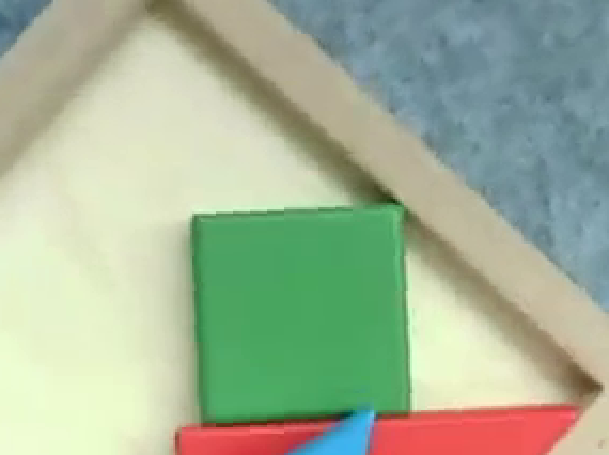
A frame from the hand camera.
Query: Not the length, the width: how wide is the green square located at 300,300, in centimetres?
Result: About 3.5 centimetres
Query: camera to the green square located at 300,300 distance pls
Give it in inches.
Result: About 6.2 inches
